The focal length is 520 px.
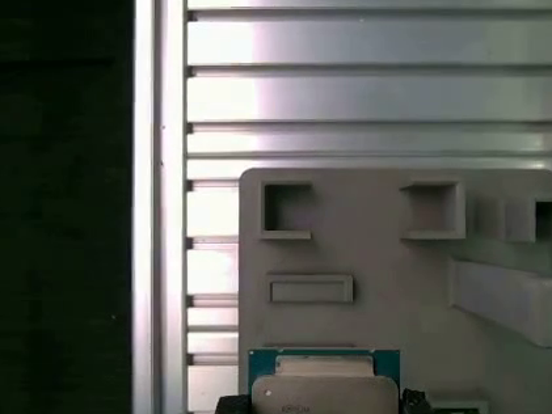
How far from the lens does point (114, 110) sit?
1.21 m

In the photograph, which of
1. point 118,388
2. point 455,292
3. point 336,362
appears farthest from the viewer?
point 118,388

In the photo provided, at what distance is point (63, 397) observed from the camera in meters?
1.18

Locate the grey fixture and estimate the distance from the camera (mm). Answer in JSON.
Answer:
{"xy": [399, 273], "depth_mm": 347}

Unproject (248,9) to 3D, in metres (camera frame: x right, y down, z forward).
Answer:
(-0.019, -0.139, 0.367)

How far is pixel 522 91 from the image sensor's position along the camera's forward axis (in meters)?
0.36

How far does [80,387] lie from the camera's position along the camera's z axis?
117.5 centimetres

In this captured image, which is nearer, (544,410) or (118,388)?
(544,410)

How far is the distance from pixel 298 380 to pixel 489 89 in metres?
0.28

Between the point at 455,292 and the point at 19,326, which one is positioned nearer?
the point at 455,292

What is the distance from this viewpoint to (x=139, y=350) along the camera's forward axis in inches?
14.11

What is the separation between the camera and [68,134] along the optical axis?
3.955 feet

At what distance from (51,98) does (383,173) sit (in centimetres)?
106.4

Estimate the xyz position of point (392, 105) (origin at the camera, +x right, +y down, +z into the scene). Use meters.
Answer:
(0.081, -0.070, 0.360)

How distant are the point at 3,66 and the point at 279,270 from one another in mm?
1134

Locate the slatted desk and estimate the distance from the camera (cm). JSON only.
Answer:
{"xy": [399, 24], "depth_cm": 36.1}

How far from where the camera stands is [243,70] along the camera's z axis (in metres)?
0.36

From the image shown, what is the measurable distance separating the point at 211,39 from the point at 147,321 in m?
0.20

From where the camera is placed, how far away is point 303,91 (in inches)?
14.26
